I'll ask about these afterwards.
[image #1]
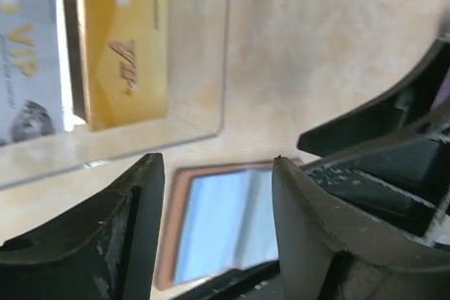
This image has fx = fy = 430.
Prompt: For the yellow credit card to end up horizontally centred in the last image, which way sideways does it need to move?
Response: Right.

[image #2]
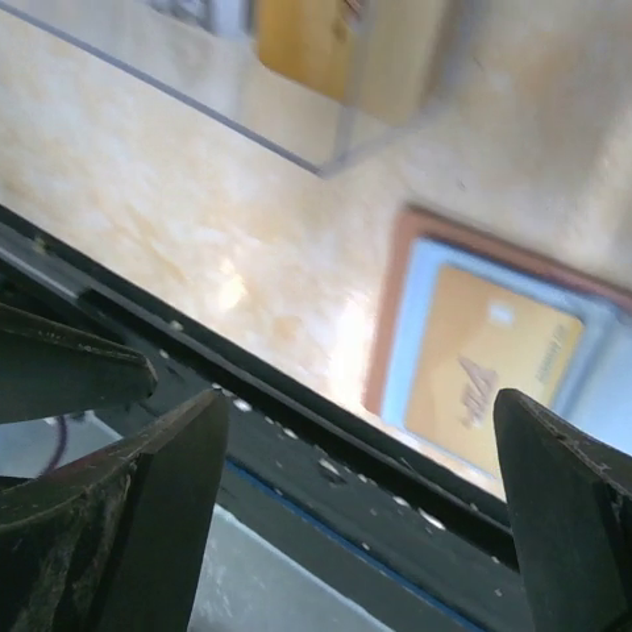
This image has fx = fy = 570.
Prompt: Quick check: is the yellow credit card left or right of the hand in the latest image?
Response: Right.

